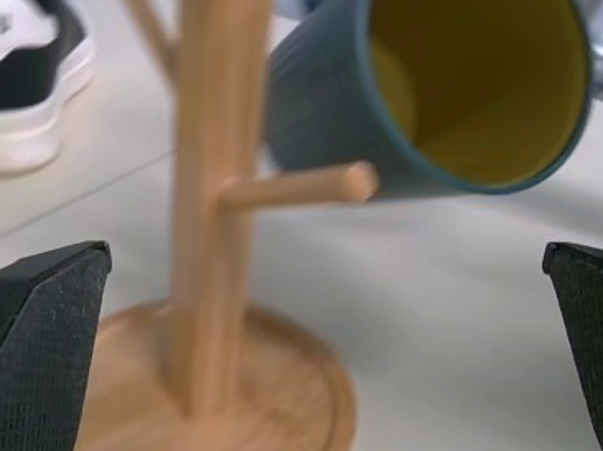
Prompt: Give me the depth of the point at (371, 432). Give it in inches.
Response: 10.8

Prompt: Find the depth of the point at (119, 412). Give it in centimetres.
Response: 25.2

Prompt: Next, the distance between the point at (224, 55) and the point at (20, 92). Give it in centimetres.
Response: 27.4

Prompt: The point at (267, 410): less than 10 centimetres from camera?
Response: No

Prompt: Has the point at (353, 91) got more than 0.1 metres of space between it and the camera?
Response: Yes

